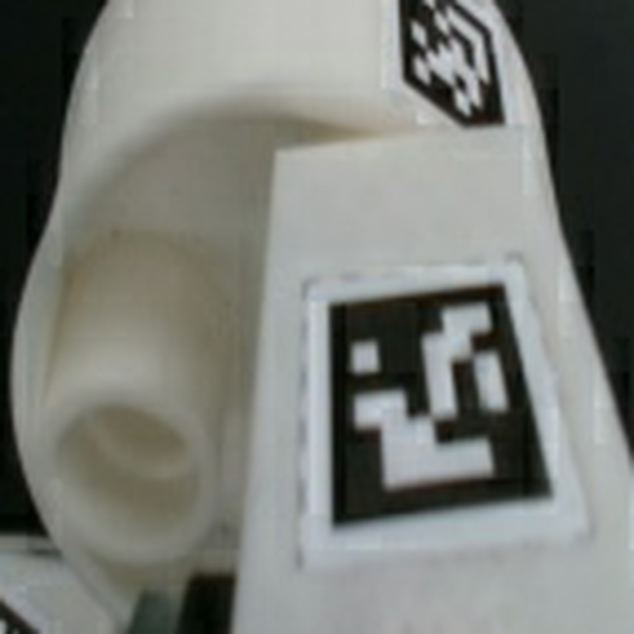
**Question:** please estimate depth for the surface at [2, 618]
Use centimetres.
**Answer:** Approx. 18.2 centimetres

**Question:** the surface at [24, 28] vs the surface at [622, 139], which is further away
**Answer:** The surface at [24, 28]

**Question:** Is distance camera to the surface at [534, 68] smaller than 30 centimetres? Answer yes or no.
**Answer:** Yes

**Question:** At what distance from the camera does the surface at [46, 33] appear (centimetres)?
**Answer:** Approx. 24.2 centimetres

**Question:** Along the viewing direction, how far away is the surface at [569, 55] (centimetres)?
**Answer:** Approx. 17.4 centimetres

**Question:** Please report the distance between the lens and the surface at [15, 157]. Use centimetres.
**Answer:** Approx. 24.2 centimetres

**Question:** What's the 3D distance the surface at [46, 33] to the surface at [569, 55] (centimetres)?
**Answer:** Approx. 16.9 centimetres

